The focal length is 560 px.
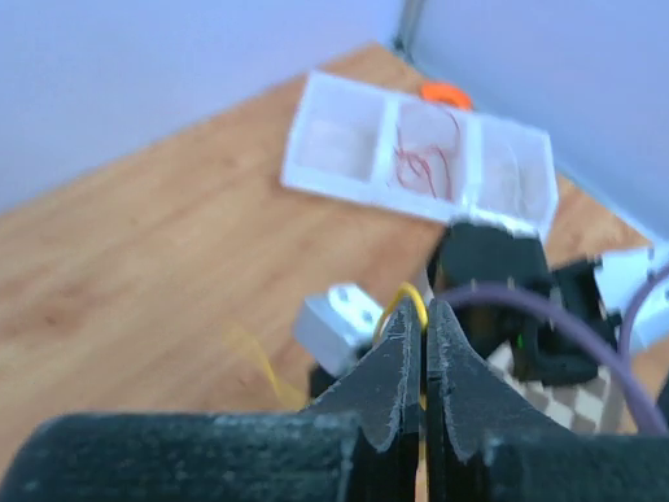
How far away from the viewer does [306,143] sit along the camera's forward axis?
31.74 inches

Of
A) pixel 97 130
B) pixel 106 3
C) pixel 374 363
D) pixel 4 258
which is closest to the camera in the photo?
pixel 374 363

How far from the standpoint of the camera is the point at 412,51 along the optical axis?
3.477ft

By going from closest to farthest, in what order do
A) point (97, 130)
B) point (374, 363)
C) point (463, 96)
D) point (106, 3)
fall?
1. point (374, 363)
2. point (106, 3)
3. point (97, 130)
4. point (463, 96)

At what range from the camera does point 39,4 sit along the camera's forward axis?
0.565 m

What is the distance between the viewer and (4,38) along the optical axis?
56.5cm

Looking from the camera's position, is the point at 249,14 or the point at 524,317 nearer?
the point at 524,317

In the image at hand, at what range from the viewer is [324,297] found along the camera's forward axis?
1.030 ft

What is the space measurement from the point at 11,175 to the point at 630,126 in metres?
0.839

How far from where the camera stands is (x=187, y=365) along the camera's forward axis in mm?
607

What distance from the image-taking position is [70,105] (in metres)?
0.661

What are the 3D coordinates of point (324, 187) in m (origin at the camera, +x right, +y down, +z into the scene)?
(-0.010, -0.082, 0.735)

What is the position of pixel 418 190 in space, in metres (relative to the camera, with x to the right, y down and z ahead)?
(0.121, -0.087, 0.797)

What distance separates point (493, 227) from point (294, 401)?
0.332m

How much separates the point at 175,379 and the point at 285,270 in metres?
0.174

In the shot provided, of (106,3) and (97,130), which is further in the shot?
(97,130)

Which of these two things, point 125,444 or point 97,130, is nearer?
point 125,444

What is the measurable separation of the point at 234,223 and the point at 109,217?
13.9cm

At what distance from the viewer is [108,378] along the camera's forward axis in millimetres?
589

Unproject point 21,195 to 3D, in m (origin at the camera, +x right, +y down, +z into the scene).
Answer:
(-0.347, -0.063, 0.694)

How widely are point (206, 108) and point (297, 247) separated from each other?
0.834 ft

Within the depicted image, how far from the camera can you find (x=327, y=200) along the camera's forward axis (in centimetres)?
76.8

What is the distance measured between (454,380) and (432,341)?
19 mm
